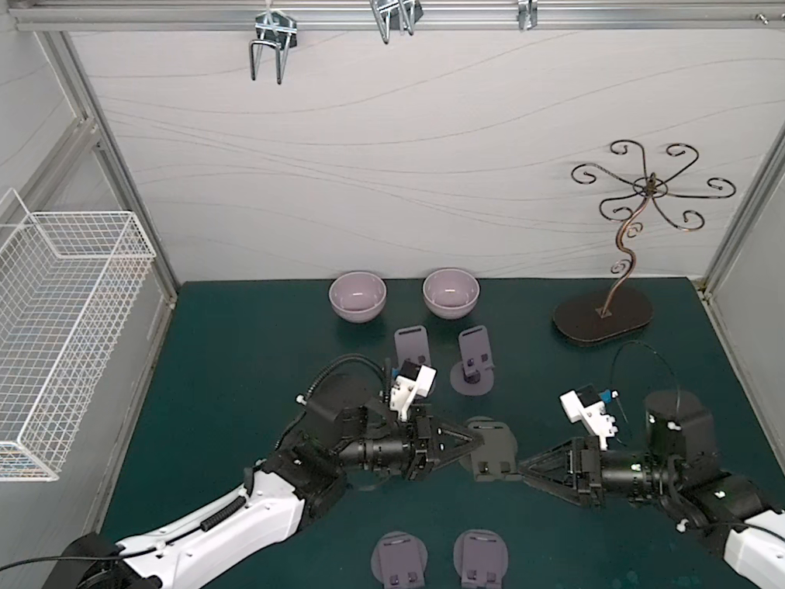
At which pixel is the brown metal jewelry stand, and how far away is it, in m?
(602, 316), 1.172 m
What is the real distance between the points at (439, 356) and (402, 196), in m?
0.331
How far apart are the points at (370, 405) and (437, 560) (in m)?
0.365
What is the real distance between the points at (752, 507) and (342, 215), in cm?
87.4
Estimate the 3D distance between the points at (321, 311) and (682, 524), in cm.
78.3
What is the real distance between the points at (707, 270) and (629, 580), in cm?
73.0
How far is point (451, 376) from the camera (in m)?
1.091
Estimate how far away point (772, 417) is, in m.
1.084
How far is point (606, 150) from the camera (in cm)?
102.2
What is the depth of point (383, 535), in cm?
89.1
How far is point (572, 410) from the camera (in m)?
0.736
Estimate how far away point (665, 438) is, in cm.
62.5
